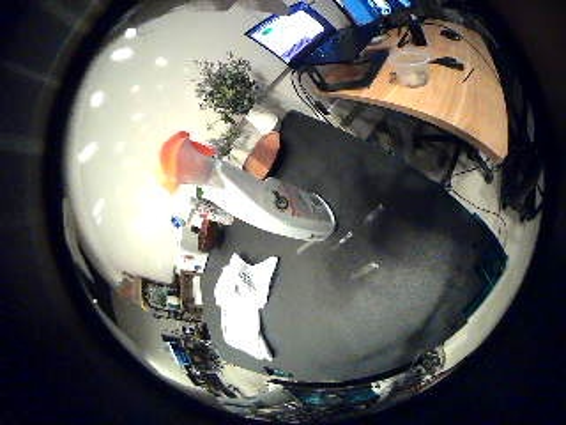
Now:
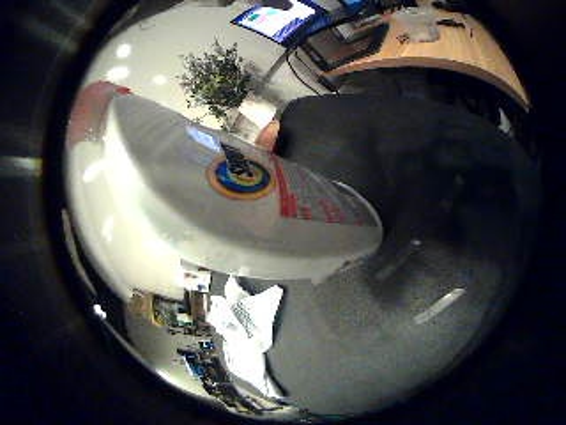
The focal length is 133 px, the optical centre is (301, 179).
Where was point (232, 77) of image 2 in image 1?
[242, 88]
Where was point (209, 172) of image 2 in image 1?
[275, 204]
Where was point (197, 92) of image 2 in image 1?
[209, 98]
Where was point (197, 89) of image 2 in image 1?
[210, 95]
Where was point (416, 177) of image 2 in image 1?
[358, 200]
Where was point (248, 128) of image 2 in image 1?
[250, 130]
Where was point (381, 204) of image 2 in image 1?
[337, 211]
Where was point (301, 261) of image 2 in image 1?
[296, 228]
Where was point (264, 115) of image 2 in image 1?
[266, 124]
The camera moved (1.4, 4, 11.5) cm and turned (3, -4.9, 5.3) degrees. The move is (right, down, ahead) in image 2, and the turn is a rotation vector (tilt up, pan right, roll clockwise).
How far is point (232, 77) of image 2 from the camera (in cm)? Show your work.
Match in image 1: (242, 88)
Lens distortion: too large to triangulate
Estimated depth ~ 32.5 cm
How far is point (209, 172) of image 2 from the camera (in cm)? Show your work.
Match in image 1: (275, 204)
Lens distortion: too large to triangulate
Estimated depth ~ 3.6 cm
